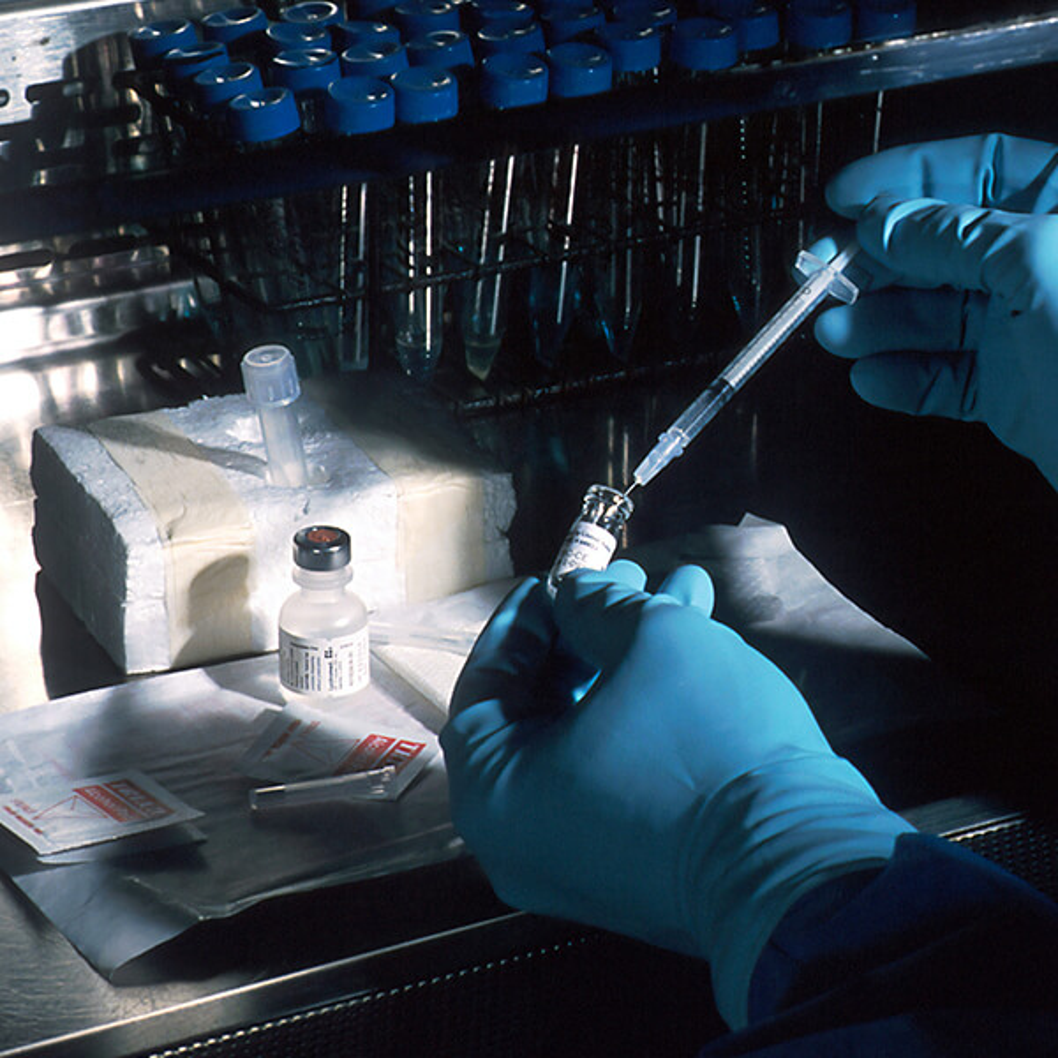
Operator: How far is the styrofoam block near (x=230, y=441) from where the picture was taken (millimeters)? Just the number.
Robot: 796
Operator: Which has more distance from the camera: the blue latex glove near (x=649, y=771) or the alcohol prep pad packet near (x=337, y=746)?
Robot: alcohol prep pad packet
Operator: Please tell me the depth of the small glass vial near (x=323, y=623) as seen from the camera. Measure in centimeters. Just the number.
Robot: 73.5
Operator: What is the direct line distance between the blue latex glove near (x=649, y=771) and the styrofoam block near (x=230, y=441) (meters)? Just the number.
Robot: 0.247
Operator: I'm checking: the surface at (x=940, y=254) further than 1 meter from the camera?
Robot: nope
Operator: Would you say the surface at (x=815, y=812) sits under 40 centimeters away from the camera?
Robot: nope
